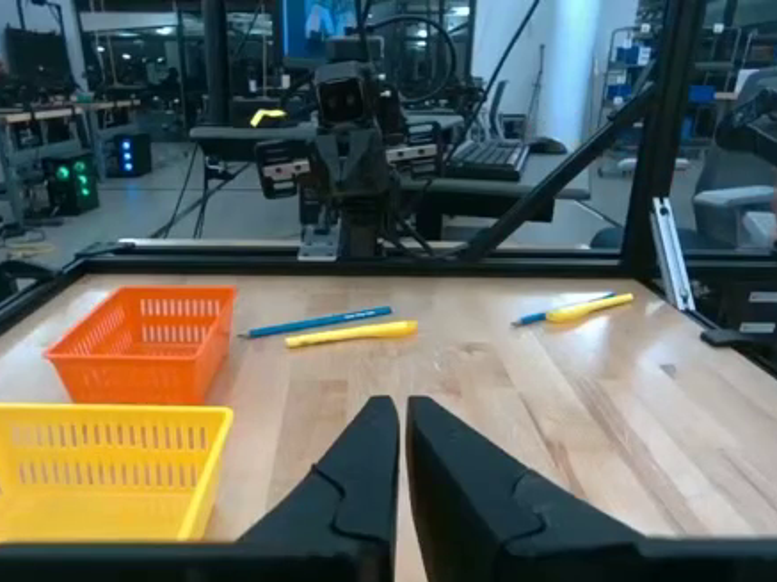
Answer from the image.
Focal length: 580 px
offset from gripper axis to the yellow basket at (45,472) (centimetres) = left 20.0, down 15.0
